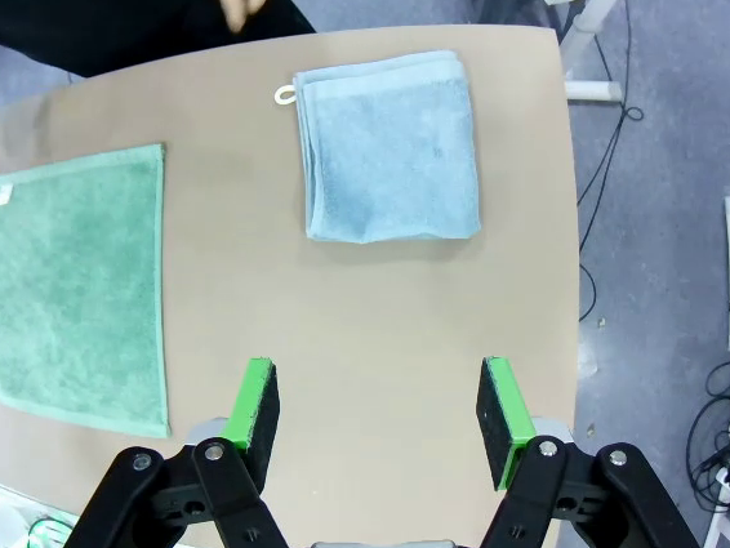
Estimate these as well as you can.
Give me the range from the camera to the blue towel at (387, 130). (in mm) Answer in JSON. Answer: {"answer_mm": 435}
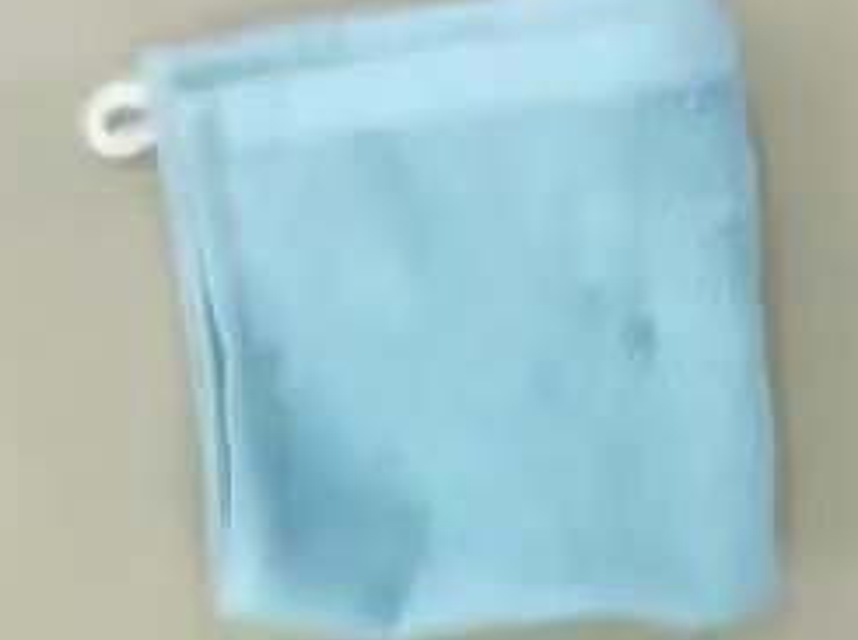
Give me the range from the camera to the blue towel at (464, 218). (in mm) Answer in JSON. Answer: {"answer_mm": 348}
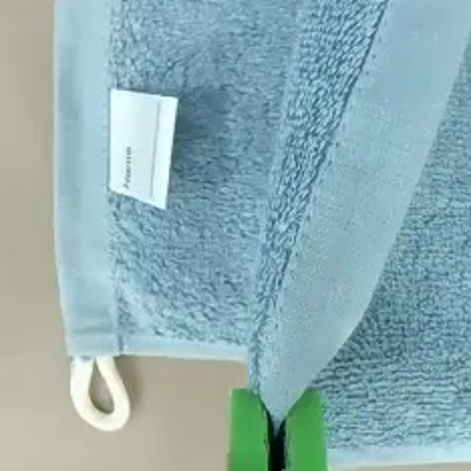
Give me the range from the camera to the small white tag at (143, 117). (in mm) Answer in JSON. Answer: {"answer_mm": 213}
